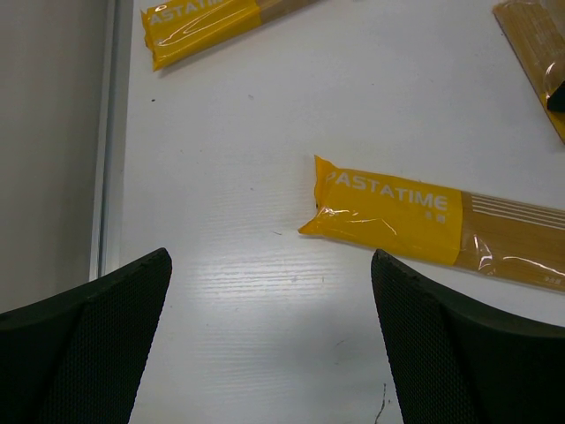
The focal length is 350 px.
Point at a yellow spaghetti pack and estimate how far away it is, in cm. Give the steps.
Location: (485, 234)
Endpoints: (431, 262), (447, 188)
Size in the image = √((447 - 431)² + (262 - 188)²) = 76 px
Physical size ≈ 7.7 cm
Depth = focal length · physical size / size in the image = 350 · 7.7 / 76 = 35.5 cm
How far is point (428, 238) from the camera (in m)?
0.330
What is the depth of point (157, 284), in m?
0.136
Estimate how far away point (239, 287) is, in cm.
35.7
